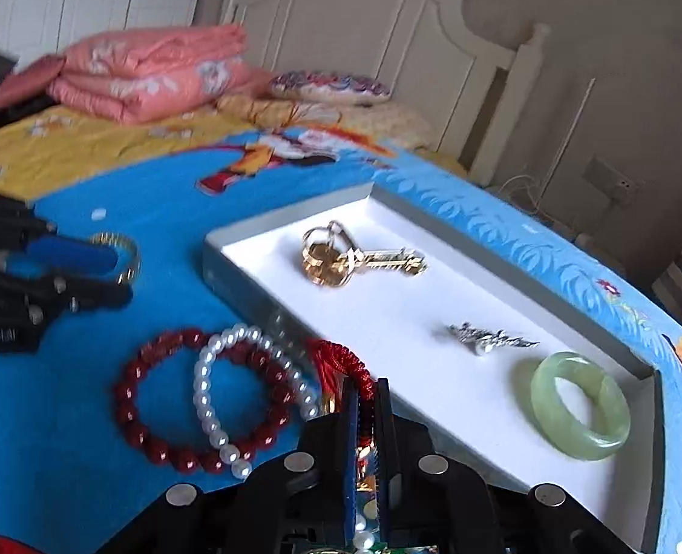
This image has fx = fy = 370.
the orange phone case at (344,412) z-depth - Not in the image.
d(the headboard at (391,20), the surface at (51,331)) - 1355 mm.
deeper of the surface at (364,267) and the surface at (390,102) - The surface at (390,102).
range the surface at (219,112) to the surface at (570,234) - 1112 mm.
